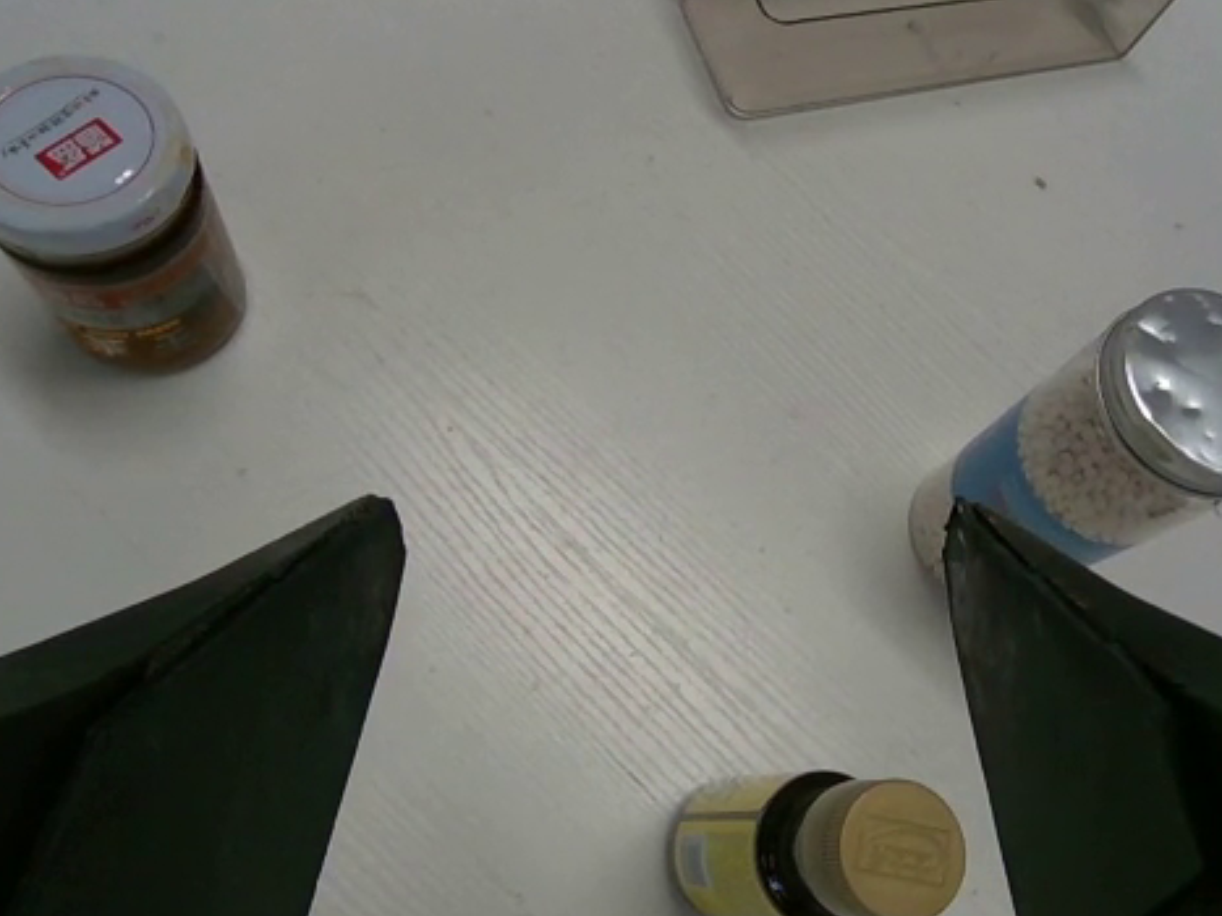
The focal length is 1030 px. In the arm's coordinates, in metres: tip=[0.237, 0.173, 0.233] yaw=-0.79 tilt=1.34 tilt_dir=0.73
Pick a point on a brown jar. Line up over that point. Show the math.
Brown jar: at (108, 226)
Spot straight below the gripper: (554, 739)
Offset right in the image ≈ -0.141 m
Offset up in the image ≈ 0.119 m
Image right, in the arm's axes = (cos(yaw), sin(yaw)) = (cos(-0.79), sin(-0.79)) = (0.704, -0.710)
Image up, in the arm's axes = (-sin(yaw), cos(yaw)) = (0.710, 0.704)
Move = offset right * image right + offset up * image up = -0.141 * (0.704, -0.710) + 0.119 * (0.710, 0.704) = (-0.015, 0.184) m
New position = tip + move = (0.237, 0.173) + (-0.015, 0.184) = (0.222, 0.357) m
Distance to move = sqrt((-0.015)^2 + 0.184^2) = 0.185 m
Lined up already (within 0.02 m)? 0.185 >= 0.02, so no
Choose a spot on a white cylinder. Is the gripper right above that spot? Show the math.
White cylinder: at (1095, 448)
Spot straight below the gripper: (554, 739)
Offset right in the image ≈ 0.135 m
Offset up in the image ≈ 0.065 m
Image right, in the arm's axes = (cos(yaw), sin(yaw)) = (cos(-0.79), sin(-0.79)) = (0.704, -0.710)
Image up, in the arm's axes = (-sin(yaw), cos(yaw)) = (0.710, 0.704)
Move = offset right * image right + offset up * image up = 0.135 * (0.704, -0.710) + 0.065 * (0.710, 0.704) = (0.141, -0.050) m
New position = tip + move = (0.237, 0.173) + (0.141, -0.050) = (0.378, 0.123) m
Distance to move = sqrt(0.141^2 + (-0.050)^2) = 0.150 m
Lined up (within 0.02 m)? 0.150 >= 0.02, so no
